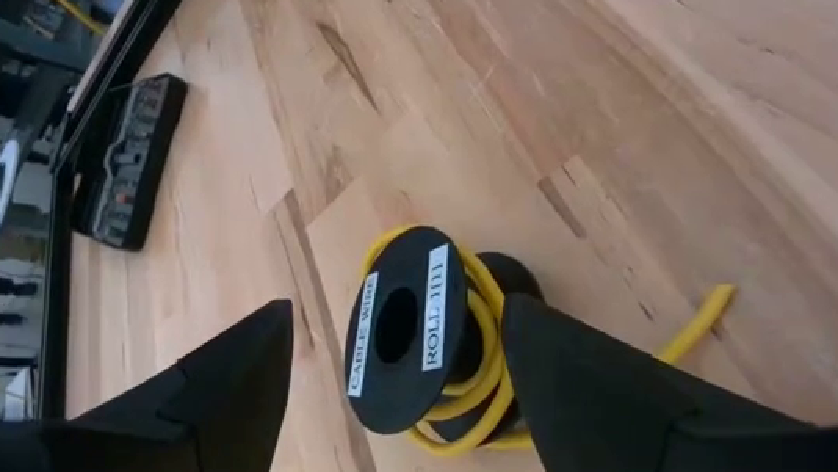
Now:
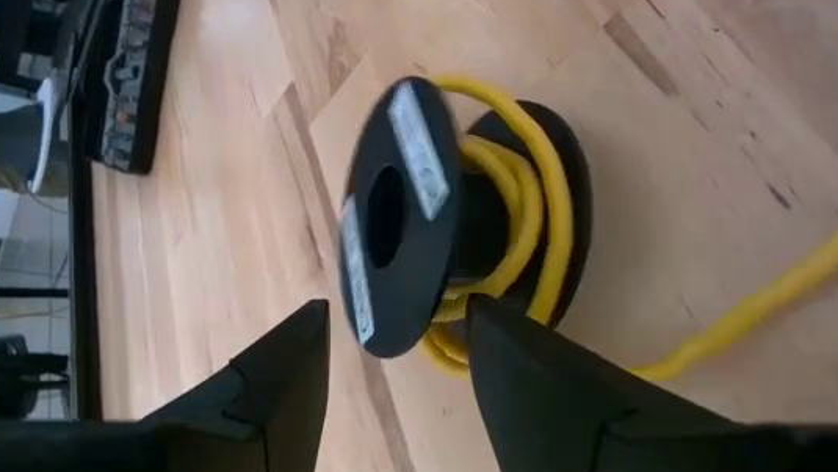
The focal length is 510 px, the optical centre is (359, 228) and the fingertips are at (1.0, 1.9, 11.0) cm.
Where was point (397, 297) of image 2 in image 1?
[398, 388]
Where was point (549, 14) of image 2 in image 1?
[500, 169]
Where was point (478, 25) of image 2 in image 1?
[449, 169]
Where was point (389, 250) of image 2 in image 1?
[396, 352]
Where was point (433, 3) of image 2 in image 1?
[414, 146]
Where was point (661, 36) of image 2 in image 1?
[574, 197]
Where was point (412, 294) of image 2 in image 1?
[415, 386]
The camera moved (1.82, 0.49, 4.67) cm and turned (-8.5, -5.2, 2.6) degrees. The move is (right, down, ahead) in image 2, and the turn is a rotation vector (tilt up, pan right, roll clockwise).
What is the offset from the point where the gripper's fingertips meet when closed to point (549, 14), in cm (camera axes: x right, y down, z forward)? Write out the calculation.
Same point in image 1: (500, 169)
Lens distortion: small
With the camera's turn undone = (500, 169) rotated by (8.5, 5.2, -2.6) degrees = (552, 79)
Parallax in y = 79 − 14 = 65 px
Pixels from centre = 79 − 228 = -149 px
Depth = (focal length × move down − pixels from centre × move ahead) ÷ parallax = (510 × 0.49 − (-149) × 4.67) ÷ 65 = (249.9 − (-695.83)) ÷ 65 = 945.73 ÷ 65 = 14.5 cm
Right of the camera = (x − centre x) × depth ÷ focal length = (549 − 359) × 14.5 ÷ 510 = 5.4 cm
Down from the camera = (y − centre y) × depth ÷ focal length = (14 − 228) × 14.5 ÷ 510 = -6.1 cm
Offset = (right, down, depth) − fingertips = (5.4, -6.1, 14.5) − (1.0, 1.9, 11.0) = (4.4, -8.0, 3.5) cm
Would the fingertips close on that exact spot? no
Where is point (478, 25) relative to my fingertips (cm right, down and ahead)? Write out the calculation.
Same point in image 1: (449, 169)
Lens distortion: small
With the camera's turn undone = (449, 169) rotated by (8.5, 5.2, -2.6) degrees = (496, 83)
Parallax in y = 83 − 25 = 58 px
Pixels from centre = 83 − 228 = -145 px
Depth = (focal length × move down − pixels from centre × move ahead) ÷ parallax = (510 × 0.49 − (-145) × 4.67) ÷ 58 = (249.9 − (-677.15)) ÷ 58 = 927.05 ÷ 58 = 16.0 cm
Right of the camera = (x − centre x) × depth ÷ focal length = (478 − 359) × 16.0 ÷ 510 = 3.7 cm
Down from the camera = (y − centre y) × depth ÷ focal length = (25 − 228) × 16.0 ÷ 510 = -6.4 cm
Offset = (right, down, depth) − fingertips = (3.7, -6.4, 16.0) − (1.0, 1.9, 11.0) = (2.7, -8.3, 5.0) cm
Would the fingertips close on that exact spot? no
